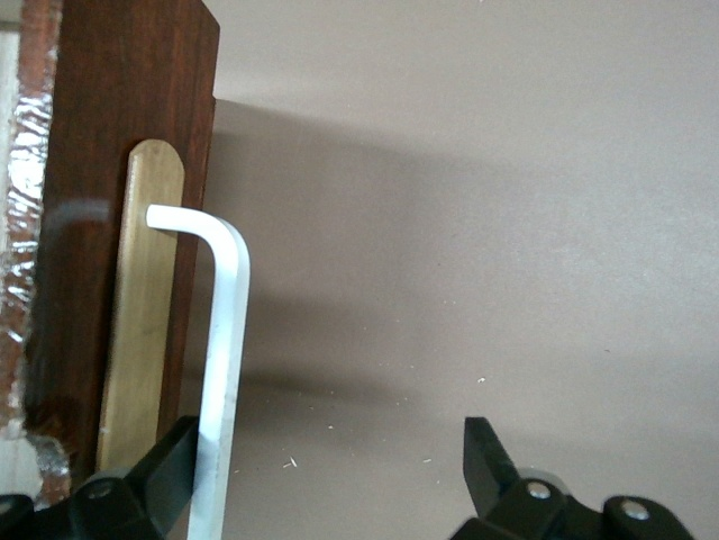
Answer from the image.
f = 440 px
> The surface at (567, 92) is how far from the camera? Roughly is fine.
27cm
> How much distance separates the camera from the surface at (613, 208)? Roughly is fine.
26cm
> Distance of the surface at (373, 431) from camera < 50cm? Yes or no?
yes
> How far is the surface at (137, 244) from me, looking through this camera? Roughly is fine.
14cm
